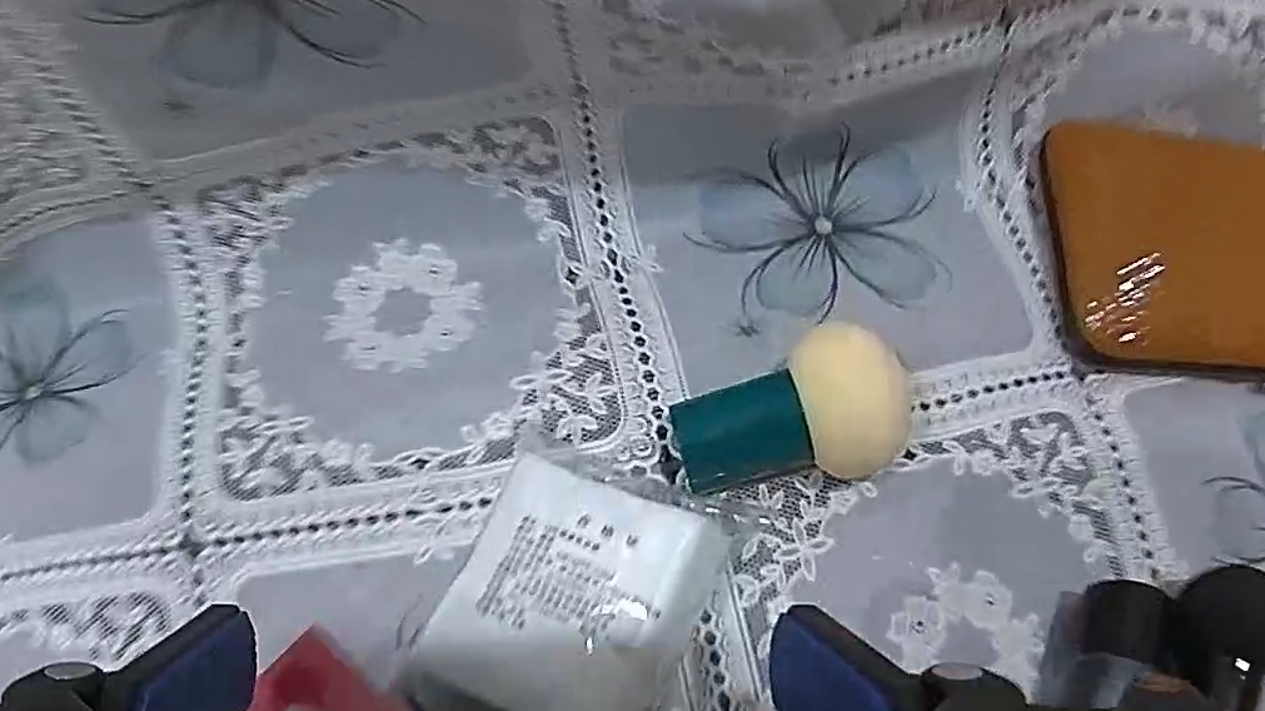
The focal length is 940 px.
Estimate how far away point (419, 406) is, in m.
0.240
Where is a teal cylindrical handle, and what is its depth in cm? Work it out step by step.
Location: (748, 429)
Endpoints: (676, 451), (804, 416)
Size in the image = sqrt((804 - 676)^2 + (451 - 416)^2) = 133 px
Real size ≈ 3.0 cm
Distance from the camera = focal length * real size / size in the image = 940 * 3.0 / 133 = 21.2 cm
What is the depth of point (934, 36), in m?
0.206
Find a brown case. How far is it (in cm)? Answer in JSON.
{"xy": [1208, 254], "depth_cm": 21.4}
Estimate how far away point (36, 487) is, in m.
0.237
